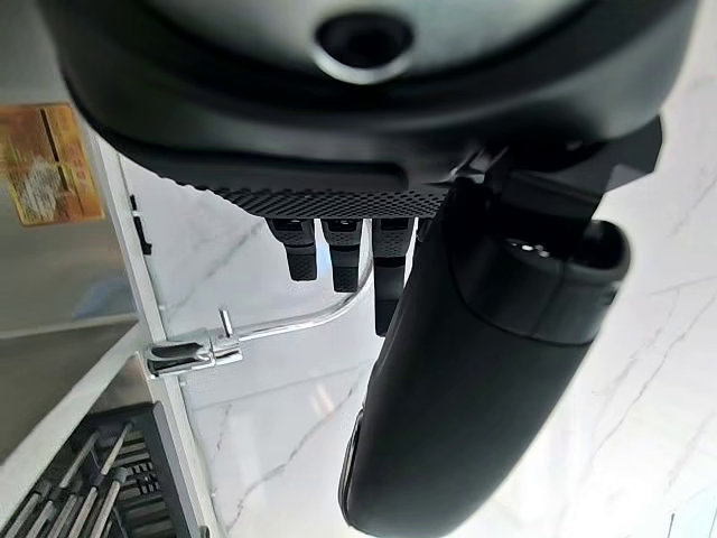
### I want the one farther from the camera, the spot at pixel (539, 365) or the spot at pixel (341, 319).
the spot at pixel (341, 319)

### So how far away from us is the spot at pixel (310, 326) in this picture?
62.1 centimeters

### camera to the spot at pixel (590, 415) distance pls
84.2 centimeters

### between the spot at pixel (376, 456) and the spot at pixel (215, 343) which is further from camera
the spot at pixel (215, 343)

### How far from the camera would you say the spot at pixel (168, 472) is?
42.1 centimeters

### Kindly provide the distance between the spot at pixel (590, 415) and the spot at pixel (310, 326).
73.5 centimeters

